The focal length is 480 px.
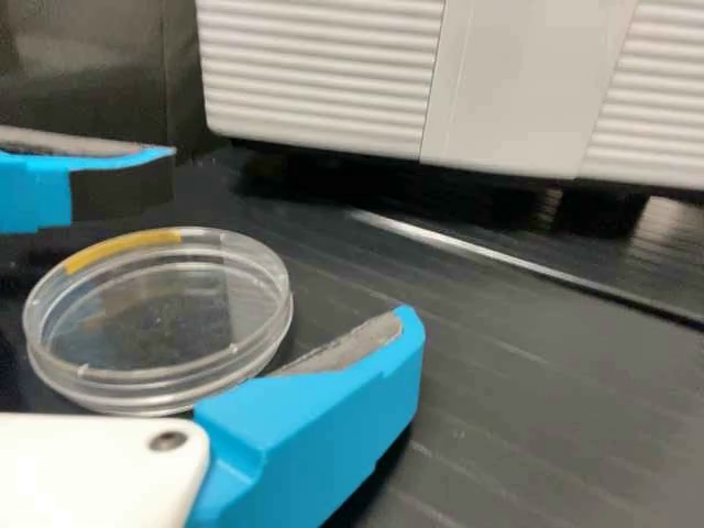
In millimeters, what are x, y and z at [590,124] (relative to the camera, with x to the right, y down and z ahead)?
(121, -70, 241)

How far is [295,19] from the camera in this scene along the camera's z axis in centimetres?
23.3

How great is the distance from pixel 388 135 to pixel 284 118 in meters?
0.057

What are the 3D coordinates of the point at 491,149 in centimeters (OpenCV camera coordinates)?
(7.5, -6.1, 25.3)

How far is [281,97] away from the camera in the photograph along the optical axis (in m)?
0.255

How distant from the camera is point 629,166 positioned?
0.250 m

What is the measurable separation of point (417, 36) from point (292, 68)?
0.211ft

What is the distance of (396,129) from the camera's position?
0.837 feet

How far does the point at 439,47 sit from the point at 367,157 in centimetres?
6.7

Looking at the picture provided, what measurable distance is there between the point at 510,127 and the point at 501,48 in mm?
38

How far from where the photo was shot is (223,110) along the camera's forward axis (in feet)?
0.866

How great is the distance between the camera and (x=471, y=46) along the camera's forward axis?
228 mm

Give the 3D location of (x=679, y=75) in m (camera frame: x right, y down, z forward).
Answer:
(0.154, -0.088, 0.225)

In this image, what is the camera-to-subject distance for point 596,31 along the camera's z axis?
21.8cm

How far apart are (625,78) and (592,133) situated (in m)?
0.028

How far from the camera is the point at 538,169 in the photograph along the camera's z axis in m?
0.255

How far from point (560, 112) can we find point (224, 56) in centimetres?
17.1

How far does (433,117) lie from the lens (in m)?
0.248
